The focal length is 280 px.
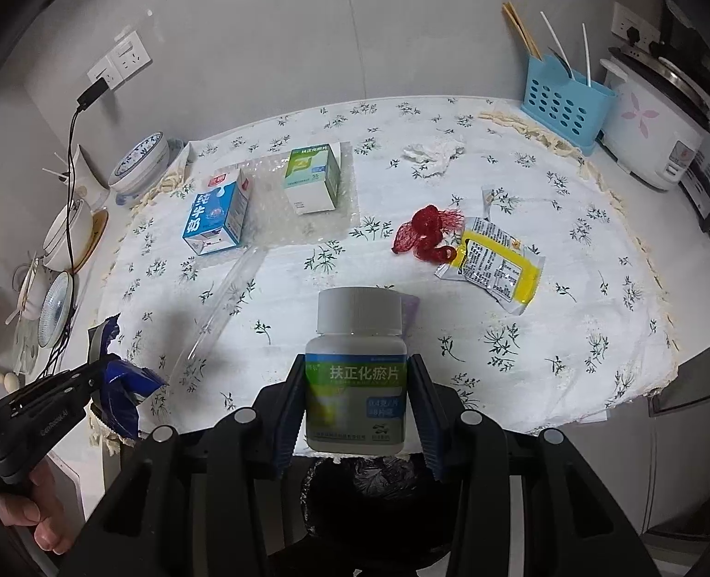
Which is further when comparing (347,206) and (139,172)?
(139,172)

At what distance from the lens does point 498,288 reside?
244 millimetres

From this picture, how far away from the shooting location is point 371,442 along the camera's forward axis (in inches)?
3.80

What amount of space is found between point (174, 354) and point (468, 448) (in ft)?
1.076

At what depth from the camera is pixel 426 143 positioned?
0.372 m

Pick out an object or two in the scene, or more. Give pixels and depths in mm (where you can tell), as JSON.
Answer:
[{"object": "rice cooker", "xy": [653, 116]}, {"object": "black-lined trash bin", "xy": [364, 481], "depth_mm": 545}, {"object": "blue utensil basket", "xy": [561, 102], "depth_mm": 295}, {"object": "crumpled tissue", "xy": [432, 153], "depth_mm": 338}, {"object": "red net", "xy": [424, 232]}, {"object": "white pill bottle", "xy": [356, 361], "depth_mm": 103}]

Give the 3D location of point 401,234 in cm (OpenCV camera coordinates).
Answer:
(4.8, -5.6, 29.0)

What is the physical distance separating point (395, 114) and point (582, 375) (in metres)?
0.468

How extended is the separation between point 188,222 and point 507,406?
0.400 m

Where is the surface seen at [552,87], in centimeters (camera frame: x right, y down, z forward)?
(32.0, -33.1, 29.0)

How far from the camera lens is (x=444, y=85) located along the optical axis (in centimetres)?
42.0

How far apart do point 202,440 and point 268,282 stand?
24.5cm

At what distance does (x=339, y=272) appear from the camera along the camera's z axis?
292 millimetres

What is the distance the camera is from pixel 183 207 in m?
0.402

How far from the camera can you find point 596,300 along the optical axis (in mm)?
228

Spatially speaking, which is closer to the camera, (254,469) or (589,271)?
(254,469)

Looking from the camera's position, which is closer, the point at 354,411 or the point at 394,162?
the point at 354,411

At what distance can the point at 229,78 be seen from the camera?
1.281ft
